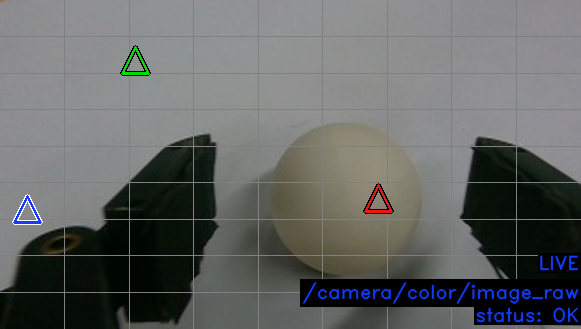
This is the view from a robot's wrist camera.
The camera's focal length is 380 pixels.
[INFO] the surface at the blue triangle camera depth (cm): 12
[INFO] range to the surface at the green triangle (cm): 16
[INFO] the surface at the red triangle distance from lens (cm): 9
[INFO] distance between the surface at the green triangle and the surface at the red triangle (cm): 12
